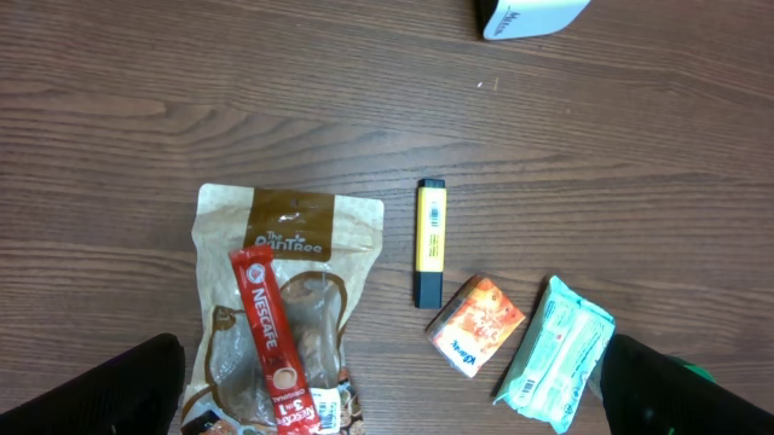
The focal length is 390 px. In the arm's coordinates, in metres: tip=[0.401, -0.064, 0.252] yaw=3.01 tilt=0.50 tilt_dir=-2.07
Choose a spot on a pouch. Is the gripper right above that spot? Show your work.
Pouch: pixel (290, 230)
Going straight down, the gripper lands at: (331, 262)
Offset right in the picture ≈ -0.034 m
Offset up in the picture ≈ 0.026 m
Picture right, in the arm's axes = (cos(yaw), sin(yaw)) = (cos(3.01), sin(3.01)) = (-0.991, 0.131)
Picture up, in the arm's axes = (-sin(yaw), cos(yaw)) = (-0.131, -0.991)
Move = offset right × picture right + offset up × picture up = -0.034 × (-0.991, 0.131) + 0.026 × (-0.131, -0.991) = (0.030, -0.030) m
New position = tip + move = (0.401, -0.064) + (0.030, -0.030) = (0.431, -0.094) m
Length of the move = √(0.030² + (-0.030)²) = 0.042 m
Lined up (within 0.02 m)? 0.042 ≥ 0.02, so no
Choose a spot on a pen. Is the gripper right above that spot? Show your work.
Pen: pixel (431, 239)
Going straight down, the gripper lands at: (331, 262)
Offset right in the picture ≈ 0.087 m
Offset up in the picture ≈ 0.018 m
Picture right, in the arm's axes = (cos(yaw), sin(yaw)) = (cos(3.01), sin(3.01)) = (-0.991, 0.131)
Picture up, in the arm's axes = (-sin(yaw), cos(yaw)) = (-0.131, -0.991)
Move = offset right × picture right + offset up × picture up = 0.087 × (-0.991, 0.131) + 0.018 × (-0.131, -0.991) = (-0.089, -0.006) m
New position = tip + move = (0.401, -0.064) + (-0.089, -0.006) = (0.312, -0.070) m
Length of the move = √((-0.089)² + (-0.006)²) = 0.089 m
Lined up (within 0.02 m)? 0.089 ≥ 0.02, so no
